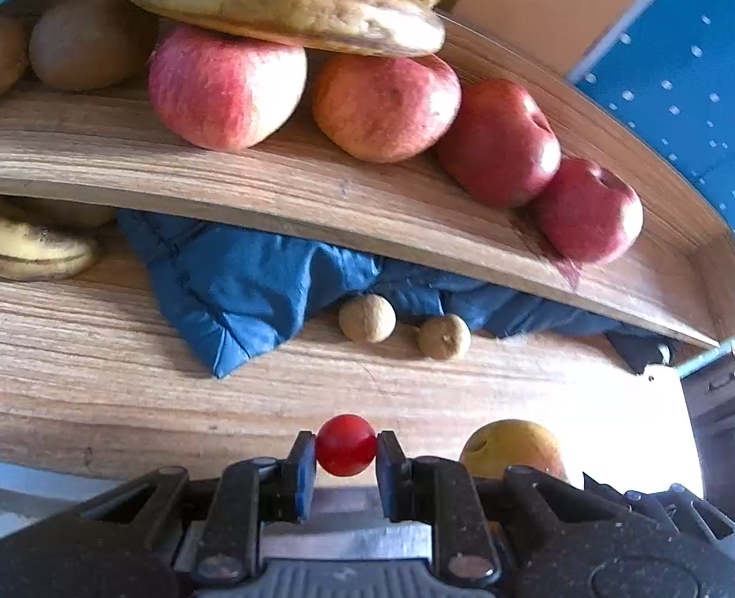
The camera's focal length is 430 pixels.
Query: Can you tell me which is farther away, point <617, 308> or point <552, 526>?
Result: Between point <617, 308> and point <552, 526>, the one lying at greater depth is point <617, 308>.
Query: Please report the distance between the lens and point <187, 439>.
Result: Point <187, 439> appears at a camera distance of 173 millimetres.
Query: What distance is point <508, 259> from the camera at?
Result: The camera sees point <508, 259> at a depth of 221 millimetres.
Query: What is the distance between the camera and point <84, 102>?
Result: The camera sees point <84, 102> at a depth of 152 millimetres.
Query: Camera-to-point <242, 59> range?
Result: The camera is separated from point <242, 59> by 131 millimetres.
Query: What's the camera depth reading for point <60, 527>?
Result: Looking through the camera, point <60, 527> is about 54 millimetres away.
